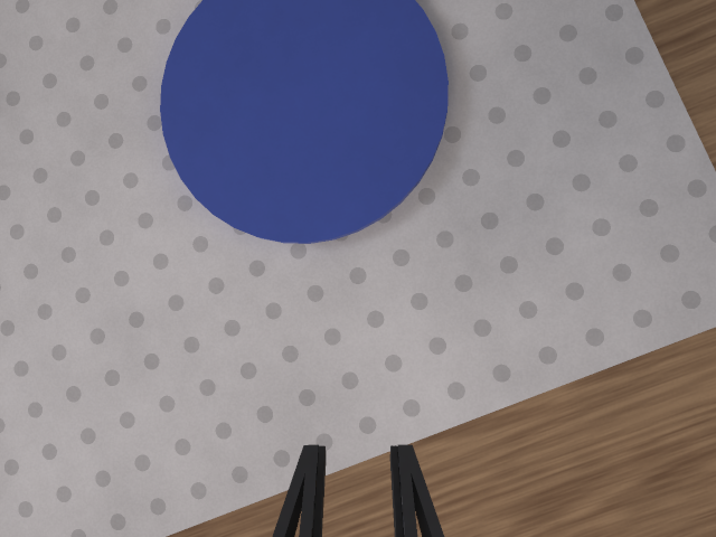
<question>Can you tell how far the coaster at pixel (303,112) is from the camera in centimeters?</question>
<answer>19</answer>
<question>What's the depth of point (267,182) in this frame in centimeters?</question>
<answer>19</answer>
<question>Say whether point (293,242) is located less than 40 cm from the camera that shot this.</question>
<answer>Yep.</answer>
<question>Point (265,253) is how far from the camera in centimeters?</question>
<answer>19</answer>
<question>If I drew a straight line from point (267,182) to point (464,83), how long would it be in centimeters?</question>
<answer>7</answer>
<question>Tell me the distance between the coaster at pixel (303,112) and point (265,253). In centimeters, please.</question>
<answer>5</answer>
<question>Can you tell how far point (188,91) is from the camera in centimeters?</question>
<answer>20</answer>
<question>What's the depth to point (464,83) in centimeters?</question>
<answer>19</answer>
